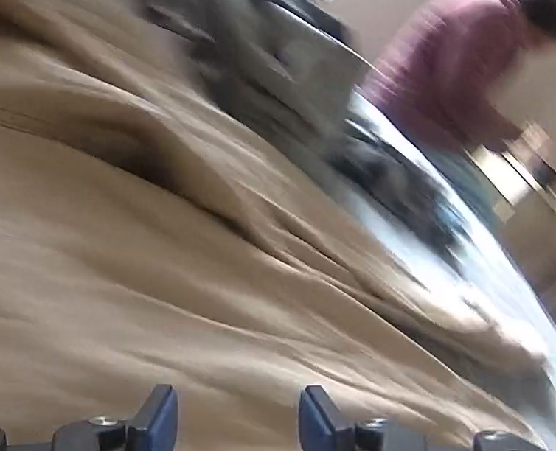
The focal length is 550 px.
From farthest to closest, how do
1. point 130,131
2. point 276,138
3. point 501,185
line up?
point 501,185
point 276,138
point 130,131

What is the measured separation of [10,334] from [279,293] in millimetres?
154

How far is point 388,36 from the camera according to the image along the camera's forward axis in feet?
7.436

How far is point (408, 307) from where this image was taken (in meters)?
0.374

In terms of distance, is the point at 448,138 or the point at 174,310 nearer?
the point at 174,310

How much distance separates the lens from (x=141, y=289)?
215 millimetres

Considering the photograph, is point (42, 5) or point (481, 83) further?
point (481, 83)

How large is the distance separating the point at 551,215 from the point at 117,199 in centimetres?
201.4

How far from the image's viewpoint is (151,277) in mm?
224

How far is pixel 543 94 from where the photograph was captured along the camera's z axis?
254.3 cm

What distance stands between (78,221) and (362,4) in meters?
2.212

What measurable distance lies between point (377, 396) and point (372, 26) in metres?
2.211

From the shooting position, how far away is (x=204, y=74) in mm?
450

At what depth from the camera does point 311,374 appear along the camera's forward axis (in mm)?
247

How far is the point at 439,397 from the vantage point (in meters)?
0.333

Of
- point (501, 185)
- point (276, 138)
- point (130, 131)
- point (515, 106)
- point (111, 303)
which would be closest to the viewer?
point (111, 303)

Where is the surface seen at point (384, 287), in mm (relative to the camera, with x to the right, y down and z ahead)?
(73, 42, 372)

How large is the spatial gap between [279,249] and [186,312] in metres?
0.094

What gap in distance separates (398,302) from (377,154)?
32.0 cm

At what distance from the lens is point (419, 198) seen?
0.685 meters

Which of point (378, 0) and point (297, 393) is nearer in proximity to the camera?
point (297, 393)

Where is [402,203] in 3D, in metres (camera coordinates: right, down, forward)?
(0.153, -0.029, 0.668)

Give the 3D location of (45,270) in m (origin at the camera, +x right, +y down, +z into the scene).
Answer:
(-0.084, 0.016, 0.186)
